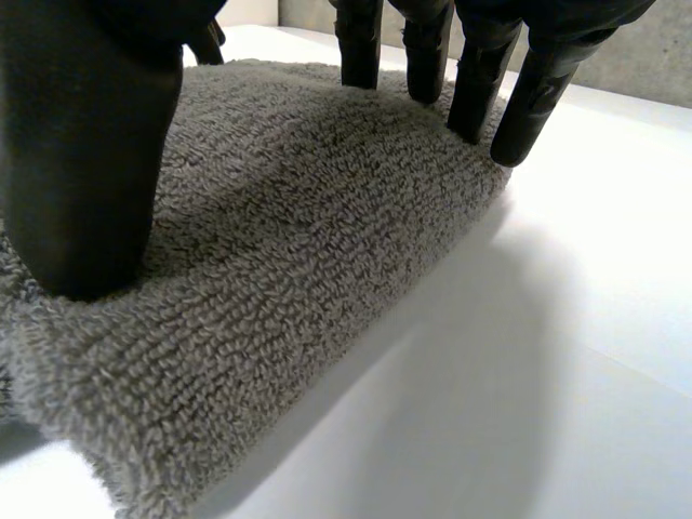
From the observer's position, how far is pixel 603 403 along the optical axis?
157mm

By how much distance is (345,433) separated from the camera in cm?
14.3

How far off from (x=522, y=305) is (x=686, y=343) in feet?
0.230

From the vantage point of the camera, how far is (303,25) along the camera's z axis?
2.785ft

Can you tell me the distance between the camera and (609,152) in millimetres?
381

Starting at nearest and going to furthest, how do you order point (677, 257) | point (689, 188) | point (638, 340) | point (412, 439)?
point (412, 439), point (638, 340), point (677, 257), point (689, 188)

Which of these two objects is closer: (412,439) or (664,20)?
(412,439)

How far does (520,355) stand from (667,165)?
0.307 m

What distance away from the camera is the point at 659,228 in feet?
0.878

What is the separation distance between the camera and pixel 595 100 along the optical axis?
20.27 inches

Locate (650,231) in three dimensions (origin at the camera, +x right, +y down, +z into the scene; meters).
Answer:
(0.193, -0.015, 0.264)

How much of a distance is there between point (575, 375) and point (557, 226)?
120 millimetres

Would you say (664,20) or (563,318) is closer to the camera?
(563,318)

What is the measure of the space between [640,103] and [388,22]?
0.413 m

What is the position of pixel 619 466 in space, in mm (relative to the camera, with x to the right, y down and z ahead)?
(91, 69, 138)

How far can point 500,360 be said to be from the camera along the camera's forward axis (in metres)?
0.170

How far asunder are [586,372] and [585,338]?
20 millimetres

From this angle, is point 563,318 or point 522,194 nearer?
point 563,318

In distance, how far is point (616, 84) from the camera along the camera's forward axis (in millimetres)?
550

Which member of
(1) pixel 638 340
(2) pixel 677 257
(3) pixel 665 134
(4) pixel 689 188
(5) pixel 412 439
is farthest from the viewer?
(3) pixel 665 134

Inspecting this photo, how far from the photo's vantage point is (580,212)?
27.8 centimetres

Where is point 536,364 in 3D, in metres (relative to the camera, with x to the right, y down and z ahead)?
(0.078, 0.044, 0.170)

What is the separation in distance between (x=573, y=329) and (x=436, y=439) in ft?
0.292
